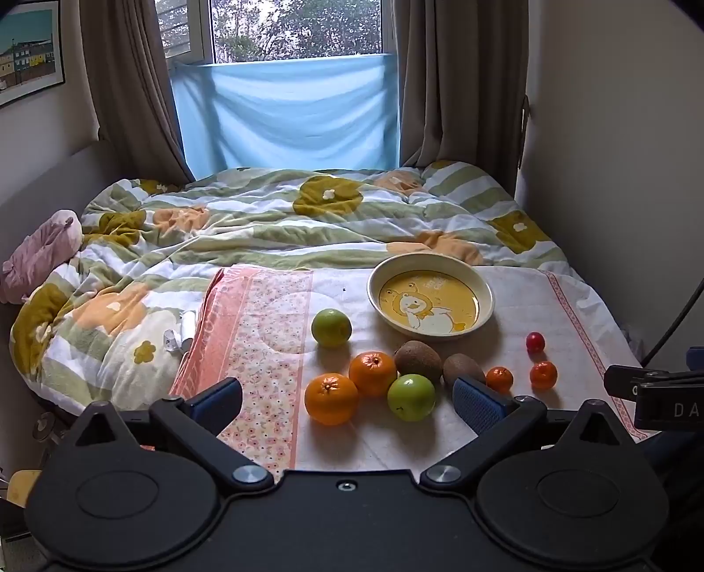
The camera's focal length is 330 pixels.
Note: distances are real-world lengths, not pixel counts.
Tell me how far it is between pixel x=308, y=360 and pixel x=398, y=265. Around 23.5 centimeters.
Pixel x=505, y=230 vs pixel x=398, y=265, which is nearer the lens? Pixel x=398, y=265.
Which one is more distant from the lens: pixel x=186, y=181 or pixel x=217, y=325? Pixel x=186, y=181.
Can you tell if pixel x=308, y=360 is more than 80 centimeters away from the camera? No.
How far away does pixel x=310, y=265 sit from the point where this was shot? Around 93.0 centimeters.
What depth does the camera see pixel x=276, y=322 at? Around 50.2 centimeters.
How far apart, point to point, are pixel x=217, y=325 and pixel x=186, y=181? Around 140.0 centimeters.
